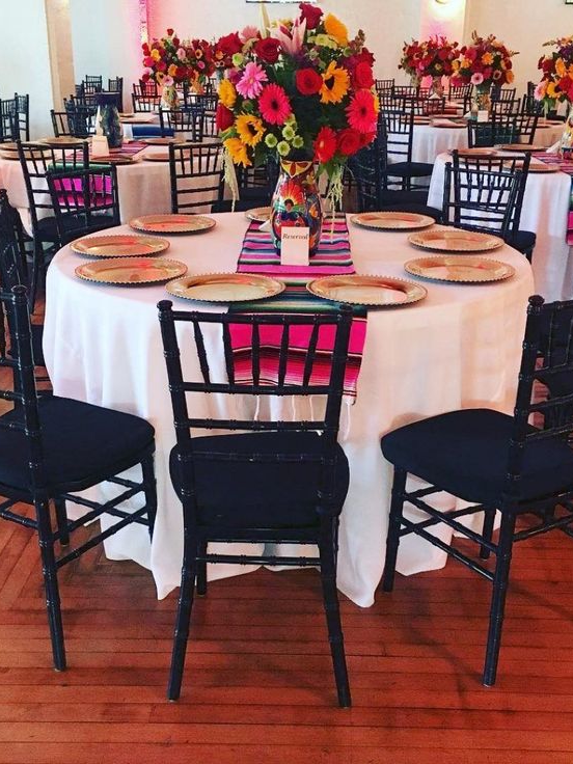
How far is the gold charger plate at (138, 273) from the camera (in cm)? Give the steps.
Edges: (74, 271), (186, 271)
Physical span ≈ 32.2 cm
Apparent span = 186 − 74 = 112 px
Focal length ≈ 790 px
Depth = focal length × physical span / apparent span = 790 × 32.2 / 112 = 227.1 cm
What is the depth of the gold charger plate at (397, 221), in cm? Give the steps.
Edges: (350, 221), (435, 221)
Physical span ≈ 32.0 cm
Apparent span = 435 − 350 = 85 px
Depth = focal length × physical span / apparent span = 790 × 32.0 / 85 = 297.4 cm
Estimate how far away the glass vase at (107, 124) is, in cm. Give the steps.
Edges: (105, 92), (111, 148)
Physical span ≈ 34.0 cm
Apparent span = √((111 − 105)² + (148 − 92)²) = 56 px
Depth = focal length × physical span / apparent span = 790 × 34.0 / 56 = 479.6 cm
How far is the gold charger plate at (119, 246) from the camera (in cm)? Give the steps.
Edges: (70, 248), (169, 243)
Physical span ≈ 32.0 cm
Apparent span = √((169 − 70)² + (248 − 243)²) = 99 px
Depth = focal length × physical span / apparent span = 790 × 32.0 / 99 = 255.4 cm
